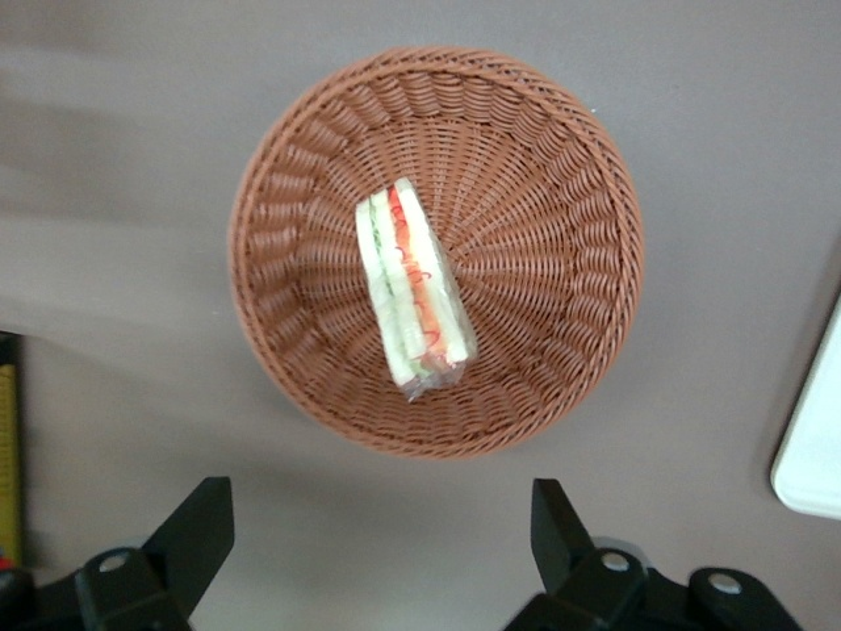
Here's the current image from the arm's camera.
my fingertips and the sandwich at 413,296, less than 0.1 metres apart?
Nope.
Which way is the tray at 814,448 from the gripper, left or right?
right
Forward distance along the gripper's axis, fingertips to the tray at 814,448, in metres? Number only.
0.261
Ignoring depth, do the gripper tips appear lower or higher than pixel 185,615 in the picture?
Higher.
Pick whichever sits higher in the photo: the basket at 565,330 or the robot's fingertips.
The basket at 565,330.
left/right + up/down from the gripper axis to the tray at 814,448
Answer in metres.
0.352 right / 0.102 down
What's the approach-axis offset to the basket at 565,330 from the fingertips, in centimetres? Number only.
24.3
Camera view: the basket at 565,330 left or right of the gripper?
right
